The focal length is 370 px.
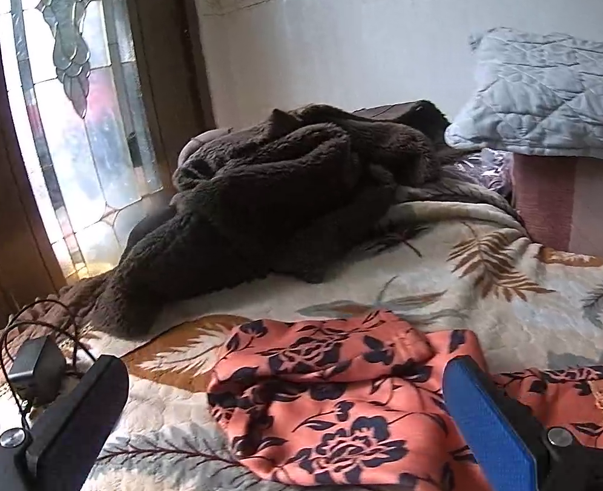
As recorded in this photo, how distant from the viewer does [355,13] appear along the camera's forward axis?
0.800m

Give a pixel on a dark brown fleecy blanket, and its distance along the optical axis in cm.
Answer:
(285, 198), 45.3 cm

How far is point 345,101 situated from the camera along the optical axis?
3.070 ft

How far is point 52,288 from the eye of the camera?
2.370 ft

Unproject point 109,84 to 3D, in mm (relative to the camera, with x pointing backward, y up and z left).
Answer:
(-779, 405, 473)

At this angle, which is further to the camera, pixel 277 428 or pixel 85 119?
pixel 85 119

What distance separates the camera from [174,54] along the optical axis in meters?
0.915

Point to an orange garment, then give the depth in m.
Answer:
(327,410), 0.263 m

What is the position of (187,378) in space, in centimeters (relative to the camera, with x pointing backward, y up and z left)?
(-31.4, -12.2, 10.4)

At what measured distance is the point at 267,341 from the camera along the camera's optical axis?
0.328 meters

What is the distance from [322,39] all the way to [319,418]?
3.015 ft

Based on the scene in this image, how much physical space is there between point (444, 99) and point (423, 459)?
2.699ft

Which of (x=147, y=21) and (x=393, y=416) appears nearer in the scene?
(x=393, y=416)

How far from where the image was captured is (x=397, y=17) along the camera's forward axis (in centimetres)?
75.2

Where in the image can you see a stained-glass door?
[67,16]

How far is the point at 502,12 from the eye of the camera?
0.616 meters

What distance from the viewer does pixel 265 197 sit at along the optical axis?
439mm

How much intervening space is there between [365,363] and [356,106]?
80.6 cm

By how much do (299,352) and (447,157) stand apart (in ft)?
1.671
